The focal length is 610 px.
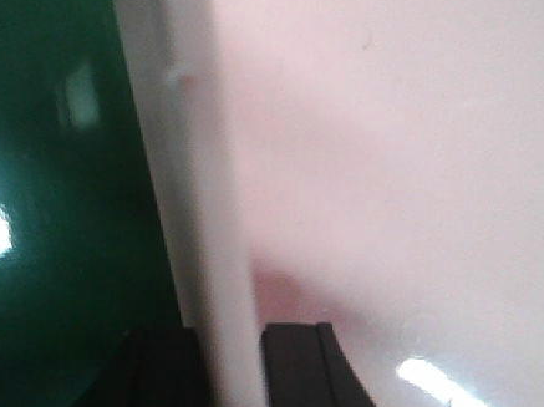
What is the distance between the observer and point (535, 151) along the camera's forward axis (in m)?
0.232

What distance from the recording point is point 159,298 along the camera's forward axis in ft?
0.701

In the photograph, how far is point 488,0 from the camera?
224mm

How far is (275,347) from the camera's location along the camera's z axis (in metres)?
0.099

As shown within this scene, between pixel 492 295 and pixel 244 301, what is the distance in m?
0.095

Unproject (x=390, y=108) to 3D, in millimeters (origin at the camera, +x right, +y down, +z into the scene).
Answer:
(42, -33, 221)

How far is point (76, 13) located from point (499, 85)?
149mm

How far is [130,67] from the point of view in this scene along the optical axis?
205 mm

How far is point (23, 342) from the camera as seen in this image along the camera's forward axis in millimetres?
205

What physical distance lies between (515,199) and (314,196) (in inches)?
2.98

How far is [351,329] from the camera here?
0.223 metres

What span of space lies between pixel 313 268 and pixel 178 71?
3.23 inches

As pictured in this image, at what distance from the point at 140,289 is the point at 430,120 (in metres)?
0.119

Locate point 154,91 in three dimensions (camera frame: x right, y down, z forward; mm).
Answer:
(-38, -36, 197)

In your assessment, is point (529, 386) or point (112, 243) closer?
point (112, 243)

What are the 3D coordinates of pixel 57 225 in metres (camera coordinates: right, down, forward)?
(-0.072, 0.008, 0.205)

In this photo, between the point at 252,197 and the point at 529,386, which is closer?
the point at 252,197

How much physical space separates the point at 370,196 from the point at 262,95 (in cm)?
5.2

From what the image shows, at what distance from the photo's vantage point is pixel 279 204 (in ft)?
0.705

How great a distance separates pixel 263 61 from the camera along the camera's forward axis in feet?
0.694

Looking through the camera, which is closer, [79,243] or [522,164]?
[79,243]
